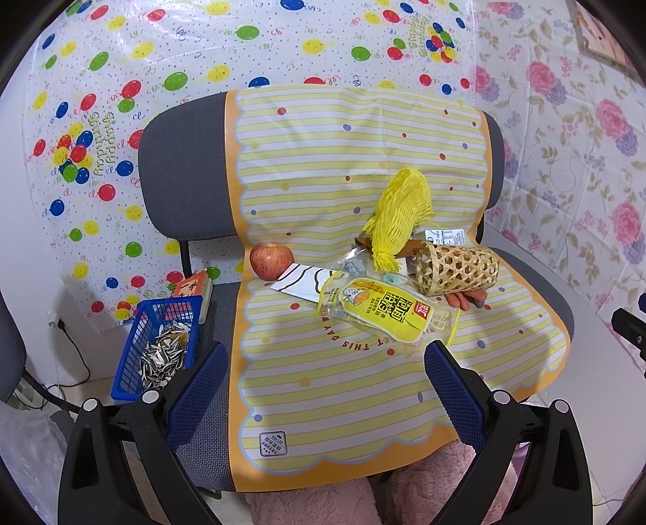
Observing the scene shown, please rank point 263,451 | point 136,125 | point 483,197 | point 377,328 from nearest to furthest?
point 263,451
point 377,328
point 136,125
point 483,197

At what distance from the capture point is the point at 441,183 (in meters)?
0.46

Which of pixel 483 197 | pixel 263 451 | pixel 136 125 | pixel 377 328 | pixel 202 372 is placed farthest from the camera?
pixel 483 197

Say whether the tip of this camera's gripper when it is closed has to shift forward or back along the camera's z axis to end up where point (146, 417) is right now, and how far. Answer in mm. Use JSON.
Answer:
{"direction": "back", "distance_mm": 79}

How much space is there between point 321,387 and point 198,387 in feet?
0.71

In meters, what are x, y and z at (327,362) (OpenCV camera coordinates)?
(0.002, 0.109, 0.298)

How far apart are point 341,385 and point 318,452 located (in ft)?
0.28

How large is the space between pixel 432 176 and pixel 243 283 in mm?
433

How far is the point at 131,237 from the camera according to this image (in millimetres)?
465

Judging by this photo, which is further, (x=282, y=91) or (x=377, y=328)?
(x=282, y=91)

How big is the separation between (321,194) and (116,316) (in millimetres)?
690

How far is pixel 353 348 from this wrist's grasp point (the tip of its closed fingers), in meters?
0.19

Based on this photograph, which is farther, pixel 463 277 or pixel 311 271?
pixel 311 271

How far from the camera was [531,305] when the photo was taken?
35.3 centimetres

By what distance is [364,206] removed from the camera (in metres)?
0.46

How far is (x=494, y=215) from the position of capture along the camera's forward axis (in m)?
0.70

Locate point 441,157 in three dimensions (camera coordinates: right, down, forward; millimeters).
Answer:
(242, -246, 438)

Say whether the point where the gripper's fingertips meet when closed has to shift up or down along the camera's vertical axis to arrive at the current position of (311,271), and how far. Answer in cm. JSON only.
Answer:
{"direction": "up", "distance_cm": 4.1}

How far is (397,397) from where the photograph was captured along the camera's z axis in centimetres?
24.9

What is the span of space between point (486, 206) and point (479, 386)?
1.949 ft

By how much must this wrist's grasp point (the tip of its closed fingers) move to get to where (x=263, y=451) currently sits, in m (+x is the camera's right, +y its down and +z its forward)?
(-0.065, 0.149, 0.077)

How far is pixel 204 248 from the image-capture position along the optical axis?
571 mm

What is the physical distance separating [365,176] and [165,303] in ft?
1.29

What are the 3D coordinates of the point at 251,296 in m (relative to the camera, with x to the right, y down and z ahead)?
(-0.127, 0.036, 0.414)

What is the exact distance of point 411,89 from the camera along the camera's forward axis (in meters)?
0.51

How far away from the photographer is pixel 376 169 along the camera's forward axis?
418 millimetres

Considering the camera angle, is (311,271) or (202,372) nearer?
(202,372)
